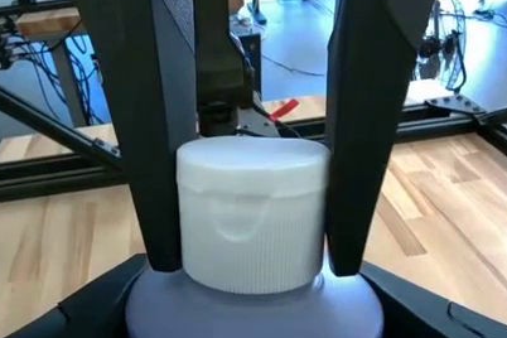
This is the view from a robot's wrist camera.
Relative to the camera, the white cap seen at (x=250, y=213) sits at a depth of six centimetres.
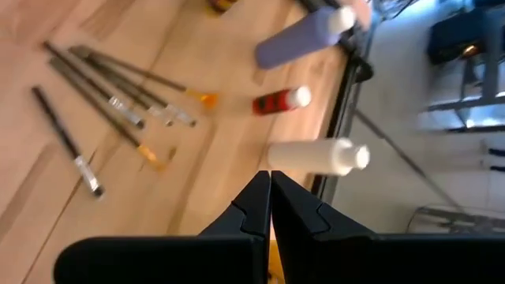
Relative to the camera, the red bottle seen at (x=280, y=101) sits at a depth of thirty-seven centimetres.
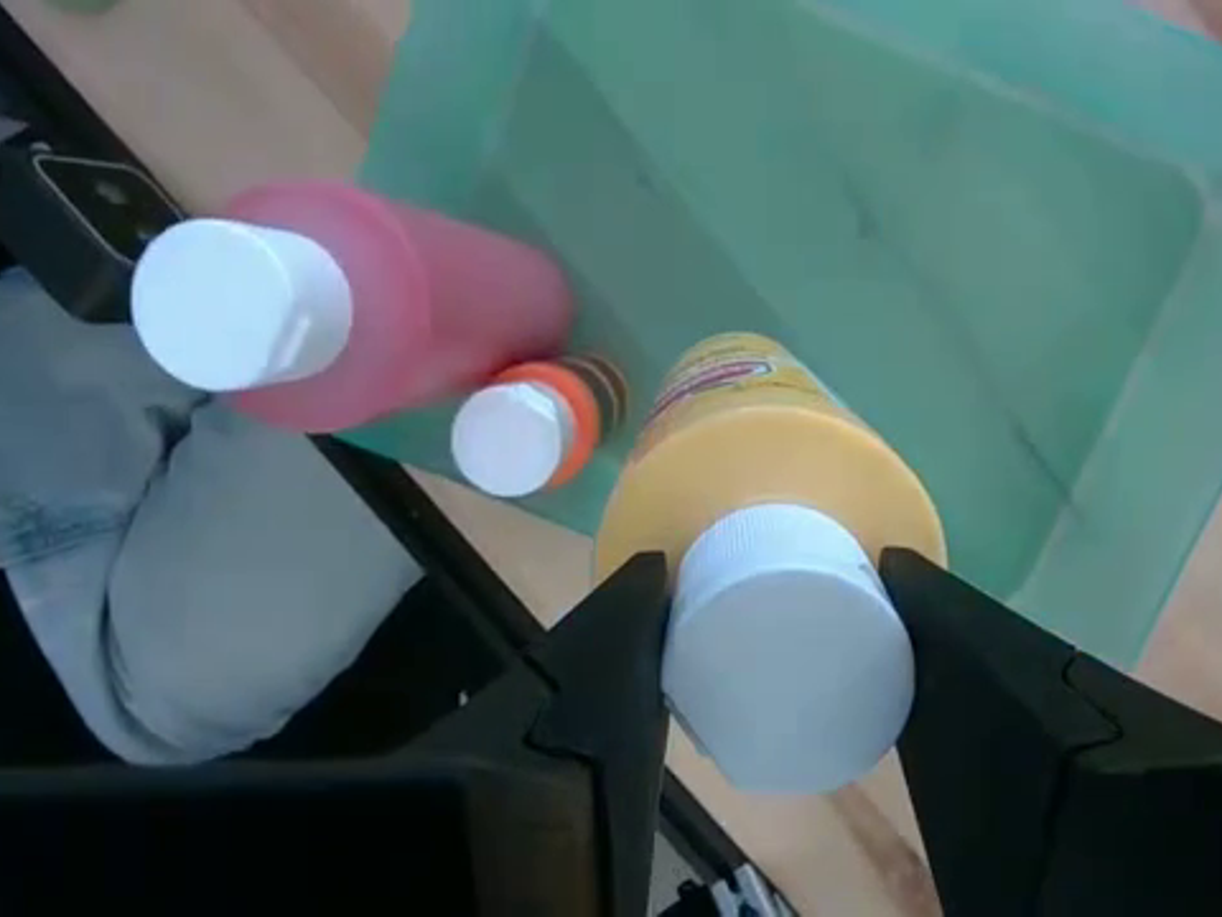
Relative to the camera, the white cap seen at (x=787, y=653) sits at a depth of nine centimetres.
